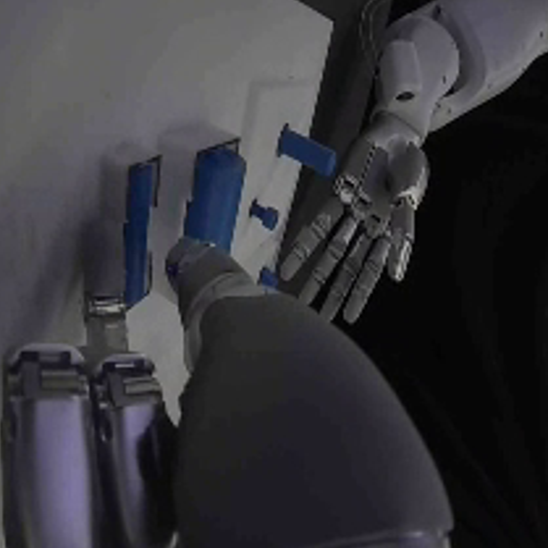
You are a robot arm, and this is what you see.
Give me the depth of the surface at (61, 87). [cm] 10.6 cm.
How far back from the surface at (43, 22) is the surface at (431, 38) along the optical axis, in cm? 28.8 cm.
From the camera, how far is the surface at (95, 100), in cm? 12.3 cm.
What's the depth of the surface at (176, 85) in this frame, in cm? 16.6 cm.
From this vantage point, how far off is the surface at (85, 72), in cm? 11.3 cm.
What's the distance from my viewpoint to the surface at (100, 56), in cm? 11.8 cm.
what is distance between the surface at (176, 85) and the surface at (61, 87)
[cm] 7.0 cm.
